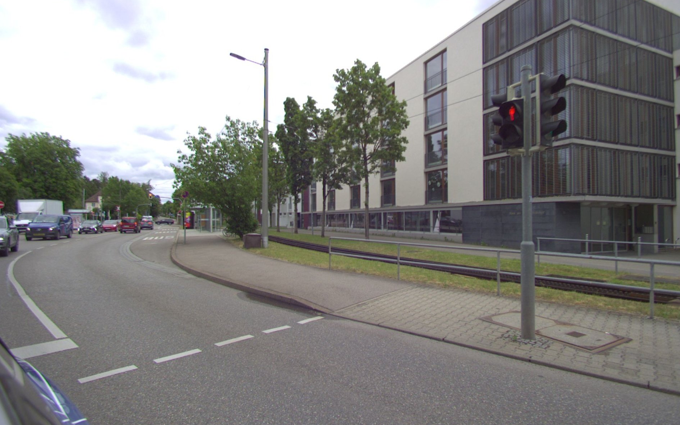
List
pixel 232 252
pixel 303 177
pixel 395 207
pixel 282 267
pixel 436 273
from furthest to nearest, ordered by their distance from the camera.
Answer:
pixel 303 177 → pixel 395 207 → pixel 232 252 → pixel 282 267 → pixel 436 273

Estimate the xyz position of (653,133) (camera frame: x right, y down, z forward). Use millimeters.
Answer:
(16685, -4117, 19376)

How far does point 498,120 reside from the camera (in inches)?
198

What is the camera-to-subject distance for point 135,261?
14.3 meters

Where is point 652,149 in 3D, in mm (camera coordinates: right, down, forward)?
(16526, -3232, 19233)

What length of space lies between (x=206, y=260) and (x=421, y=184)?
18347 mm

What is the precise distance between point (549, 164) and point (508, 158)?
250cm

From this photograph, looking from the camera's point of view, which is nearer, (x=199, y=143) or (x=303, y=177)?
(x=199, y=143)

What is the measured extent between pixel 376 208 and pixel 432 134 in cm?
802

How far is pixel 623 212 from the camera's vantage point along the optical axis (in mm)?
21115

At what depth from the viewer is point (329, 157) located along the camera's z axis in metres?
25.6

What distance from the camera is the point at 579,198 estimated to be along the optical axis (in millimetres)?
15157

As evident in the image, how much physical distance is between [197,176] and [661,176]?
2501cm

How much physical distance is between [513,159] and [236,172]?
16.1m

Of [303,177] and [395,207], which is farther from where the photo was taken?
[303,177]

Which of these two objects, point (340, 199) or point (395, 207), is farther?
point (340, 199)

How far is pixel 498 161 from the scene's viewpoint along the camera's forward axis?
20.8 meters

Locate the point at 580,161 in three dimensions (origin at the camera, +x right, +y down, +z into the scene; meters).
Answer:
(11.21, -2.33, 16.91)

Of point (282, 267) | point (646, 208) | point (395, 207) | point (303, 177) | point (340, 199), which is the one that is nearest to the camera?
point (282, 267)

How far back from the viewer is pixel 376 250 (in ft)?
59.0

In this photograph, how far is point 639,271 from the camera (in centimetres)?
1108

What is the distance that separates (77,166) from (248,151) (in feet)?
229

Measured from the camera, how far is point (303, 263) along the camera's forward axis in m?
11.6
